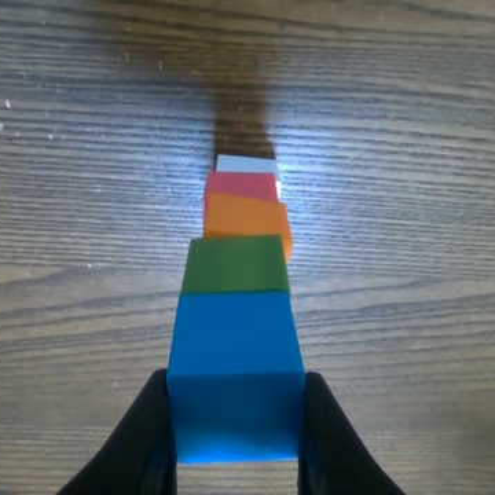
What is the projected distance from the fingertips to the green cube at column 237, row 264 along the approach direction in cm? 2.3 centimeters.
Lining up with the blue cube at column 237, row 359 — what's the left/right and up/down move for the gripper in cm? Left: 0.1 centimeters, up: 1.6 centimeters.
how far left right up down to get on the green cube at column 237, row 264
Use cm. Left: 0.2 centimeters, up: 1.9 centimeters.
